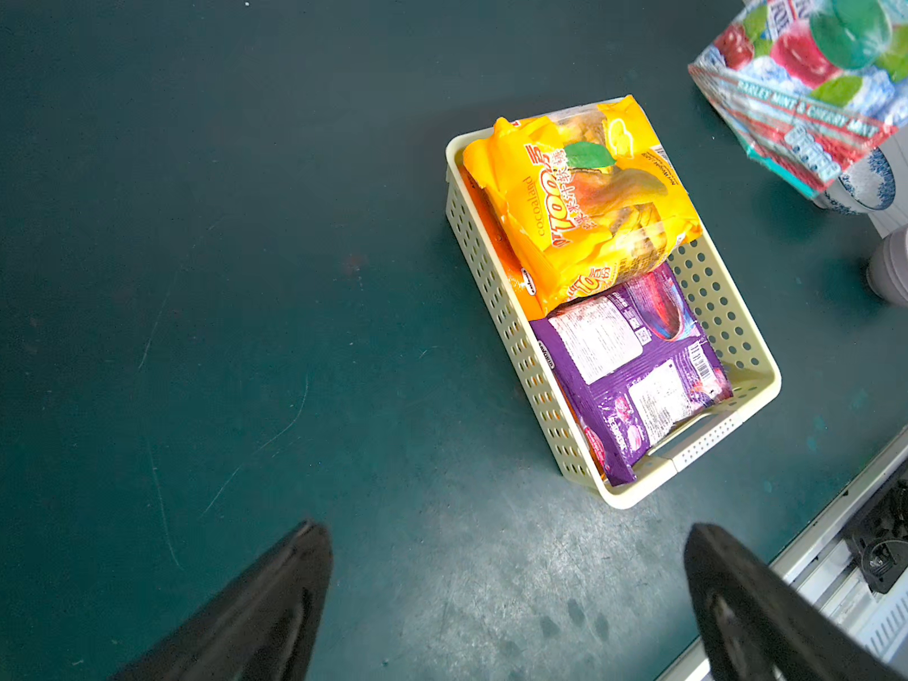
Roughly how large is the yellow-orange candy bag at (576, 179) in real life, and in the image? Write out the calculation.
Physical size ≈ 13.2 cm
Edge pixels: (543, 117), (629, 279)
Size in pixels = sqrt((629 - 543)^2 + (279 - 117)^2) = 183 px
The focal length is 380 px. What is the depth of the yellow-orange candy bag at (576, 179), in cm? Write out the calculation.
Depth = focal length * physical size / size in pixels = 380 * 13.2 / 183 = 27.4 cm
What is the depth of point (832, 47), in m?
0.383
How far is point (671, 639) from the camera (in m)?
0.339
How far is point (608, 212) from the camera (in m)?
0.281
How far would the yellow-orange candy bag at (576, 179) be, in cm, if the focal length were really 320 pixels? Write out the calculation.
Depth = focal length * physical size / size in pixels = 320 * 13.2 / 183 = 23.1 cm
